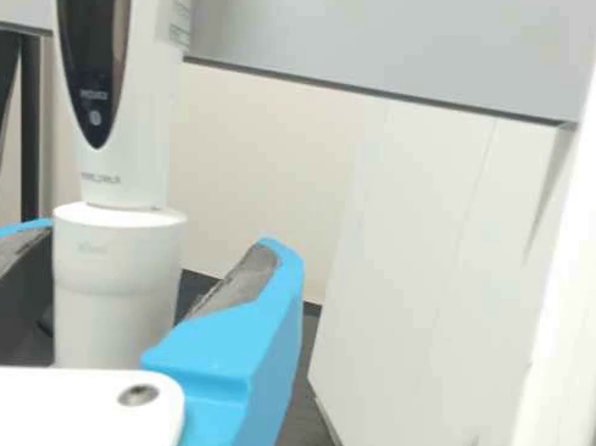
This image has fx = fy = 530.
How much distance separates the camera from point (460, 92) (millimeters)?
158 millimeters
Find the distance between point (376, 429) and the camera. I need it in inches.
15 inches
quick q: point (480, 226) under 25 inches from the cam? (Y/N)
Y
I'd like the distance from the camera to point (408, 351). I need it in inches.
13 inches
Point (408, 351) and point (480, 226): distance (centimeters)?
10 centimeters
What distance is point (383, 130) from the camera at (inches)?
16 inches
